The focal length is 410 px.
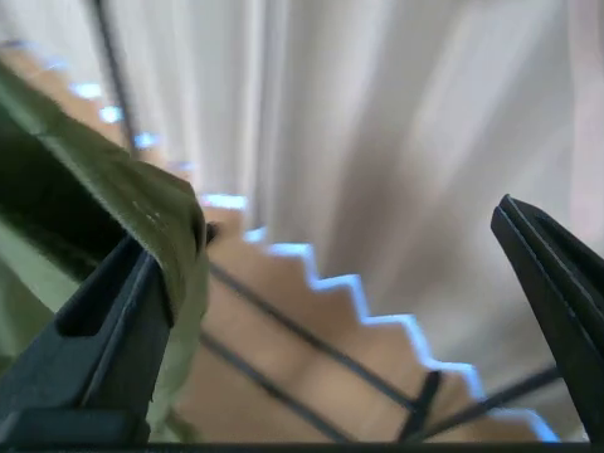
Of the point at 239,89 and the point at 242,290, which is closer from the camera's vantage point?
the point at 239,89

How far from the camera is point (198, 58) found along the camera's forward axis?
0.72m

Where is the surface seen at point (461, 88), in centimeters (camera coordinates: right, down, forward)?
(23.0, -19.8, 58.0)

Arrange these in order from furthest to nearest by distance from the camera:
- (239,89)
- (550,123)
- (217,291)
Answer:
1. (217,291)
2. (239,89)
3. (550,123)

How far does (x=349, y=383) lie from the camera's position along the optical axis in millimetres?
974

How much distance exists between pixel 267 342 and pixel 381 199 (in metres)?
0.47

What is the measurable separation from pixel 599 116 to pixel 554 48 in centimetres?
9.7

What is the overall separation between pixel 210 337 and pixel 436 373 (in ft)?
1.85

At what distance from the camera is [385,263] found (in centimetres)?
99.4

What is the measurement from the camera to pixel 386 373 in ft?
3.27

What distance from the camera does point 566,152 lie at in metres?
0.52

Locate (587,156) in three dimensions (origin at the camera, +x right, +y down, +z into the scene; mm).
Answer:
(371, -91, 514)

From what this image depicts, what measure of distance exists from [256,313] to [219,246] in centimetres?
22.6

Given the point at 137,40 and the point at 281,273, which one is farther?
the point at 281,273

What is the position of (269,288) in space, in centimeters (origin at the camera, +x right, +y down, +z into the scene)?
(-8.3, 16.5, 109.3)

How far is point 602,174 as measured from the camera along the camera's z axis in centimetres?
52.1

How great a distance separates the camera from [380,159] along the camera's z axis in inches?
27.21

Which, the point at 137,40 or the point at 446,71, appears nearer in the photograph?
the point at 446,71

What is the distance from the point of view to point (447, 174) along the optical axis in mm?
694

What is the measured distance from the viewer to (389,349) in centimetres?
102.8

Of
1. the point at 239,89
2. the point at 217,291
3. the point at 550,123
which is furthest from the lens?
the point at 217,291

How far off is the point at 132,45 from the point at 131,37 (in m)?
0.02

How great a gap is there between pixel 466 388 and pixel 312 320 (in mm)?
414
